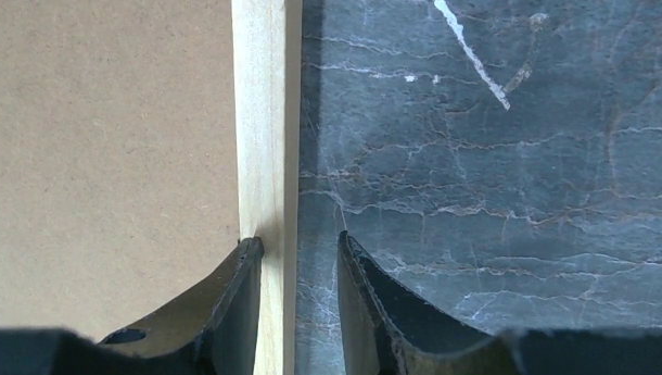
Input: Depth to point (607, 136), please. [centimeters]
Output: Approximately 13.0 cm
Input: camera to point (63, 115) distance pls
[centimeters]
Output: Approximately 15.7 cm
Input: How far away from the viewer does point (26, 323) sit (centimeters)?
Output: Approximately 21.4 cm
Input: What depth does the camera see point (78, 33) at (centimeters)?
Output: Approximately 14.3 cm
